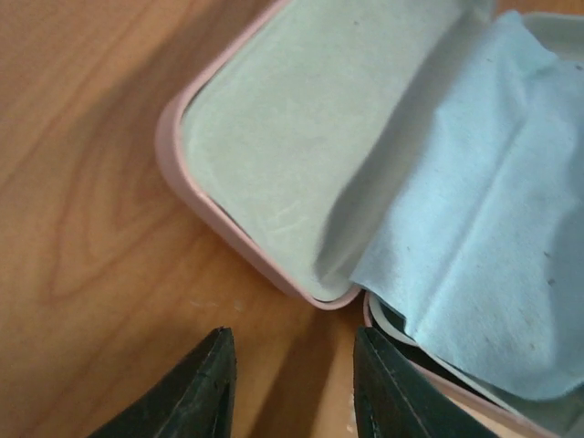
**Camera distance of the cloth at (474, 210)?**
About 11.4 cm

**How far does the camera sit from point (153, 373)?**
About 9.2 cm

**How far away does point (61, 293) sit from the point where this was shot?**
About 9.4 cm

**Please determine how far apart point (537, 26) and the cloth at (474, 210) are.**
About 9.5 cm

**Of the two, point (277, 352) and point (537, 26), which one is farther back?**
Point (537, 26)

**i need the depth for point (62, 29)**
About 12.0 cm

**Compute the norm of the vector from point (277, 352) to point (153, 373).**
About 3.3 cm

**How much distance separates the camera from point (173, 226)?**
About 10.6 cm

